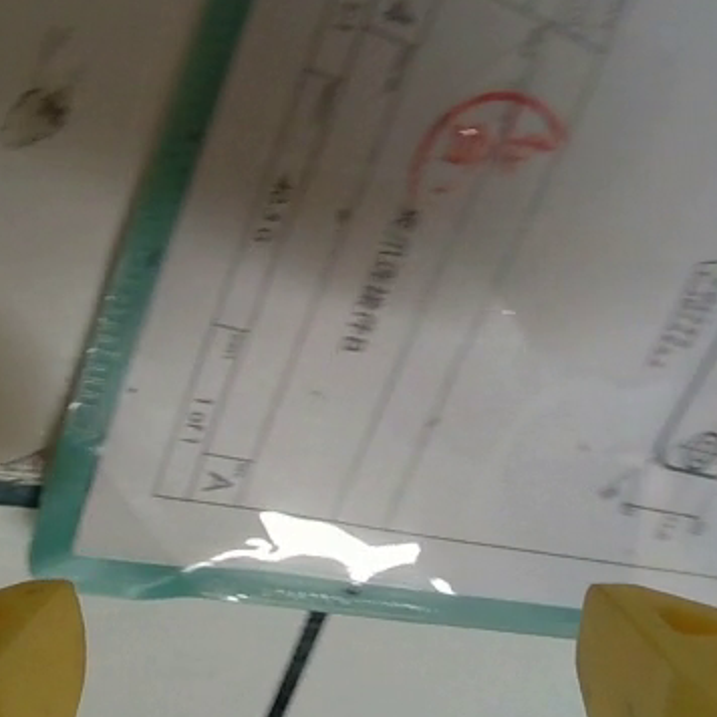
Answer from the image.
[INFO] width of the round red stamp: 1.0 centimeters
[INFO] lens-to-round red stamp distance: 10.9 centimeters
